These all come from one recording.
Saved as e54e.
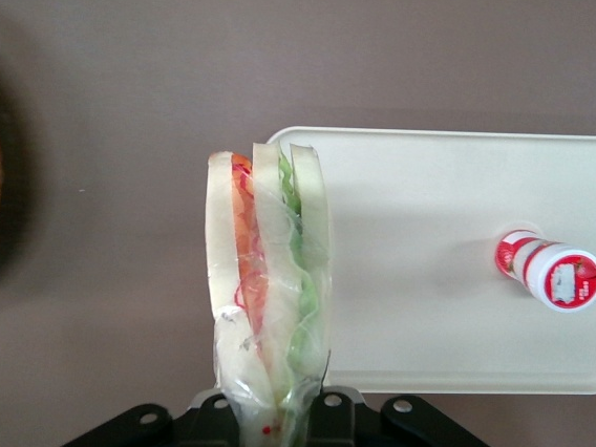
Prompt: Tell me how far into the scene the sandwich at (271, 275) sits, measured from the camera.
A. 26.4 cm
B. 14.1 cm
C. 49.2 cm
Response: B

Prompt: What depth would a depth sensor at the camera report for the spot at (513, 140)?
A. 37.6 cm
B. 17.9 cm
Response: A

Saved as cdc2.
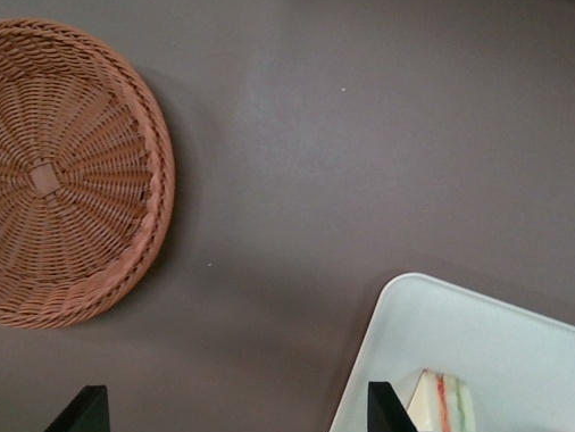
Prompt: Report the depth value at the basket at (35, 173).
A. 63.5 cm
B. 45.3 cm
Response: B

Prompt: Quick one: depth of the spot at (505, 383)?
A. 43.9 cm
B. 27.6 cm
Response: A

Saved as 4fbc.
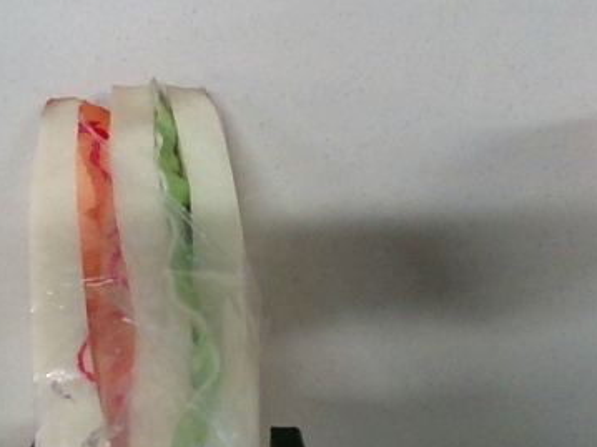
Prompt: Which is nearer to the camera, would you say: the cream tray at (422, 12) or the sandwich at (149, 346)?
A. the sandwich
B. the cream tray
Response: A

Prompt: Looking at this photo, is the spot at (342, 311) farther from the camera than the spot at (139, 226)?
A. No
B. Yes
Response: B

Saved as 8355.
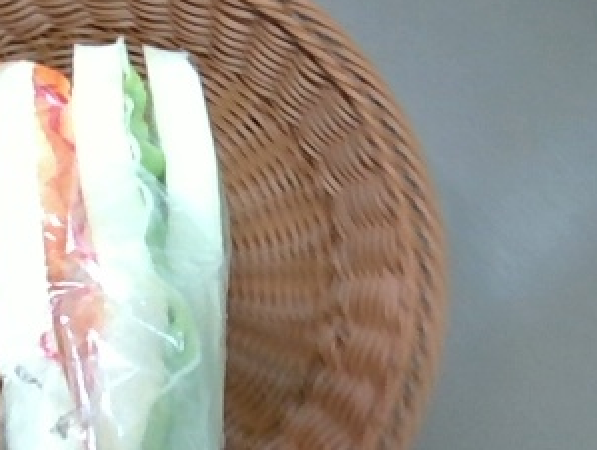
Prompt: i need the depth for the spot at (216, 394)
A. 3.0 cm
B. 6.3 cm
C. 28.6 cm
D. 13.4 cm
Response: D

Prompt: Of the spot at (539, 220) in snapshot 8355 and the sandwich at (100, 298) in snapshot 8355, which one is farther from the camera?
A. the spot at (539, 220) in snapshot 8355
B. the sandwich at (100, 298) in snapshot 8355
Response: A

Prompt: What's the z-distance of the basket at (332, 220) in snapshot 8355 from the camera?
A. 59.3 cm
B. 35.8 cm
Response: B

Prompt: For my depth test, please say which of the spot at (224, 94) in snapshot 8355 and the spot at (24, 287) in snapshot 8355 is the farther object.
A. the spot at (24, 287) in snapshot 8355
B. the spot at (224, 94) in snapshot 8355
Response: B

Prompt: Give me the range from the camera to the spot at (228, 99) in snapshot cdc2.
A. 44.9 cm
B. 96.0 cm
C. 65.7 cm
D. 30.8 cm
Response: A

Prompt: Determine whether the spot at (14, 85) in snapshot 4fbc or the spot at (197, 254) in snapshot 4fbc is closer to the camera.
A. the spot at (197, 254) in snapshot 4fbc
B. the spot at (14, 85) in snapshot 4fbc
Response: A

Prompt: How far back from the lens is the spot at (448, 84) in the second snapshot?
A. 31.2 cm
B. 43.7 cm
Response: B

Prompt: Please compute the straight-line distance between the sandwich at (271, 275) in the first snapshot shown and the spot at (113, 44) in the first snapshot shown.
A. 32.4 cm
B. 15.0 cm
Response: A

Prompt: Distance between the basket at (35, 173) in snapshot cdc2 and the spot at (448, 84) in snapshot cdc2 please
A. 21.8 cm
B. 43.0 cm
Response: B

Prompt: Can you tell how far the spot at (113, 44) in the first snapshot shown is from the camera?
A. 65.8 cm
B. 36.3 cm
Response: B

